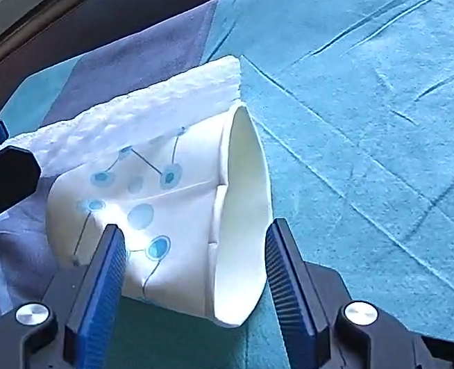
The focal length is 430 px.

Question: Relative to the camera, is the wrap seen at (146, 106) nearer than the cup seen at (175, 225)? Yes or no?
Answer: No.

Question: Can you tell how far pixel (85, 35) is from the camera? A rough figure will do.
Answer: 0.56 metres.

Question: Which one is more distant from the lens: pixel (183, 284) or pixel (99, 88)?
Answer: Pixel (99, 88).

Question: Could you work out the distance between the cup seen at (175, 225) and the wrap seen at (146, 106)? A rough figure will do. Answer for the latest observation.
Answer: 0.05 metres.

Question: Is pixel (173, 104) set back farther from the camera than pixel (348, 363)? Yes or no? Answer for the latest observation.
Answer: Yes.

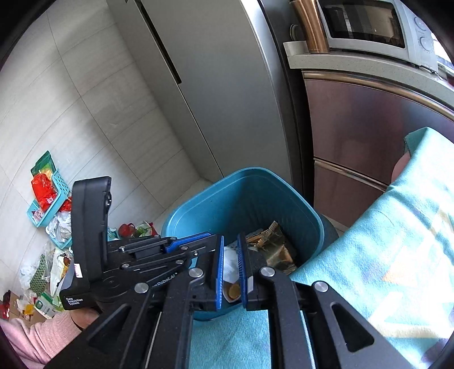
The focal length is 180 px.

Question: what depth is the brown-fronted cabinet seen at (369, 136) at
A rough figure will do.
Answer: 0.35 metres.

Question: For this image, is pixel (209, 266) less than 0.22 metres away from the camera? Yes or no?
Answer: Yes.

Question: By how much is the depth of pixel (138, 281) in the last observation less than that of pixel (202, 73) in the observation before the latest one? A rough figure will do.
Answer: 0.07 metres.

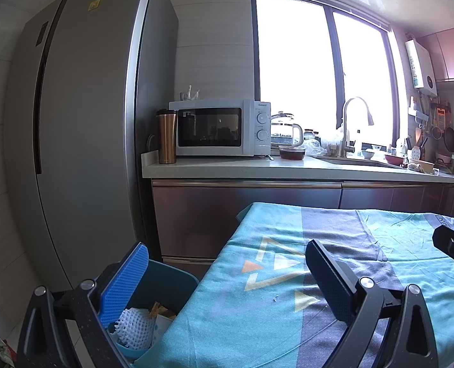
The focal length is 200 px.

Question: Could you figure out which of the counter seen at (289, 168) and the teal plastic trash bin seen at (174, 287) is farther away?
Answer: The counter.

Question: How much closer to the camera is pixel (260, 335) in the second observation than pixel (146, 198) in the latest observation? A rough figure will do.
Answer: 0.62 metres.

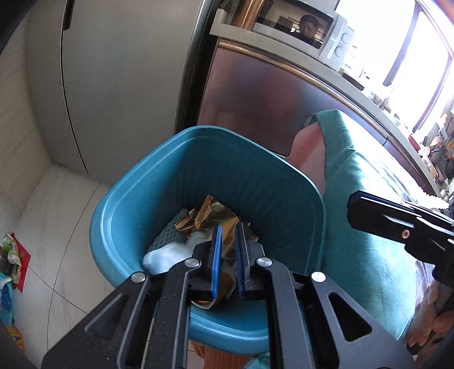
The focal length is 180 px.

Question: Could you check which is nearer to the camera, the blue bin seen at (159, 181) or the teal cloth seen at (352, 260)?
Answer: The teal cloth.

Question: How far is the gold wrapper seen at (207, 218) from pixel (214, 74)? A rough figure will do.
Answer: 0.42 metres.

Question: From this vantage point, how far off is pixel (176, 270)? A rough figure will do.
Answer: 0.07 metres.

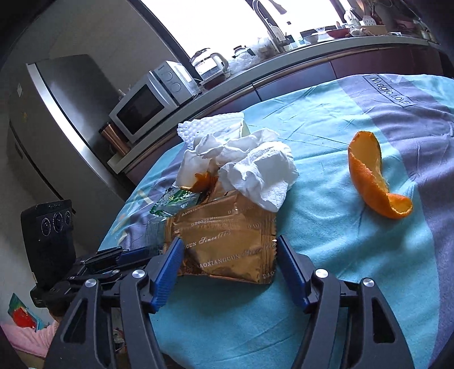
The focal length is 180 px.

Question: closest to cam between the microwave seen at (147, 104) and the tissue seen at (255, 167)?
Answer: The tissue.

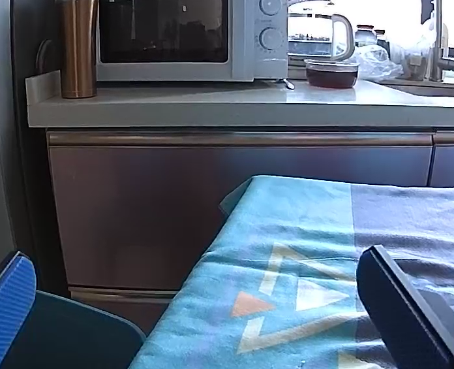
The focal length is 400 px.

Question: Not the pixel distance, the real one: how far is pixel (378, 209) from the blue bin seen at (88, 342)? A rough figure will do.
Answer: 0.35 metres.

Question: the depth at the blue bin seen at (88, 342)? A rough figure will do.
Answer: 0.35 metres.

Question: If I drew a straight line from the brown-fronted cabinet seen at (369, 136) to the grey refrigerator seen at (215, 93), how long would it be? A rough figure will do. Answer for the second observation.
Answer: 0.55 metres.

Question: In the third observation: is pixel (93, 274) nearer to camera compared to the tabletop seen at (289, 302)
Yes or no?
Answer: No.

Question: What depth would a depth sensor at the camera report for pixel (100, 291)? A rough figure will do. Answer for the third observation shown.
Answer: 0.06 metres.

